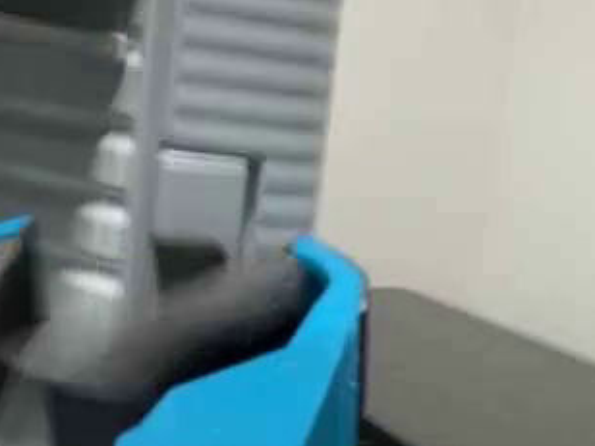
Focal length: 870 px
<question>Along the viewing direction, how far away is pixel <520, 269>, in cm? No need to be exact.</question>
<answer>106 cm.</answer>
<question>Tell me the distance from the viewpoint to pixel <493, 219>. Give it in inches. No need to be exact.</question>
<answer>42 in.</answer>
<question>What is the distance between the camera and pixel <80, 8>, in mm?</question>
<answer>405 mm.</answer>
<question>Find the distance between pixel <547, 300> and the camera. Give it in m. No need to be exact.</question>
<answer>1.03 m.</answer>
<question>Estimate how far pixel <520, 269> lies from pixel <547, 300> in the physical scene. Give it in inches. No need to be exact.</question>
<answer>2 in.</answer>
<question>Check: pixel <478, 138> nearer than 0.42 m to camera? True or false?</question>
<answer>False.</answer>
